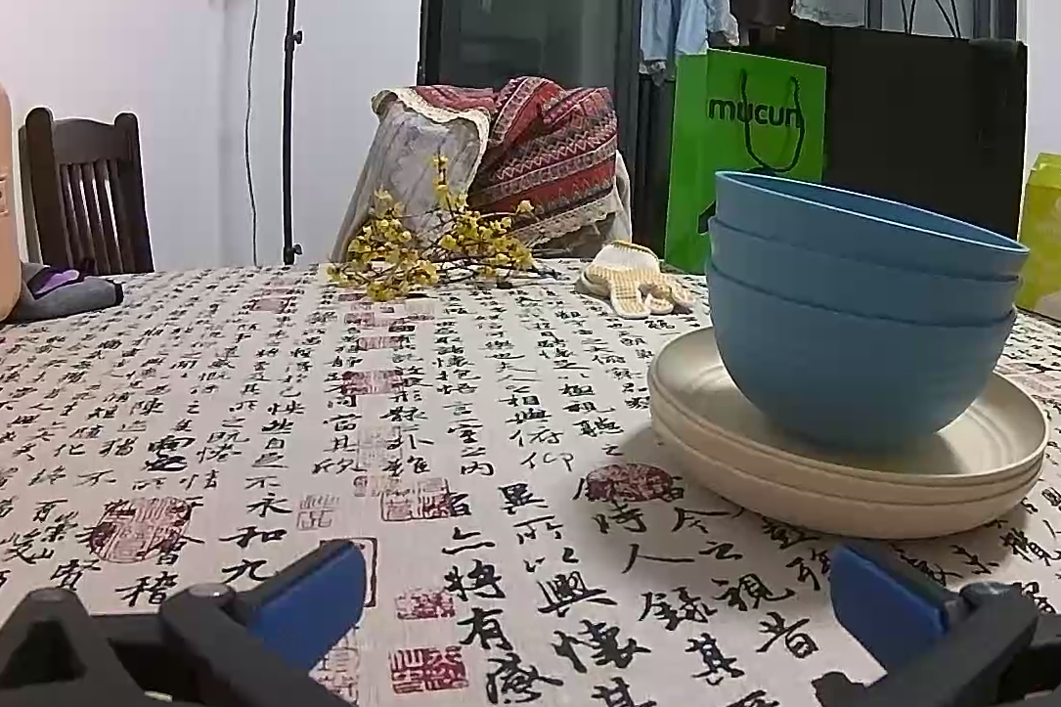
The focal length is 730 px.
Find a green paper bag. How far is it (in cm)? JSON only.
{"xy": [744, 109], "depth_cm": 83.3}
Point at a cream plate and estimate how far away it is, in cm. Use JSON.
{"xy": [999, 436], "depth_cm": 37.0}
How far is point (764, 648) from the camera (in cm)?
22.5
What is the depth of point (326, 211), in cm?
194.8
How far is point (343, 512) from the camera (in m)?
0.29
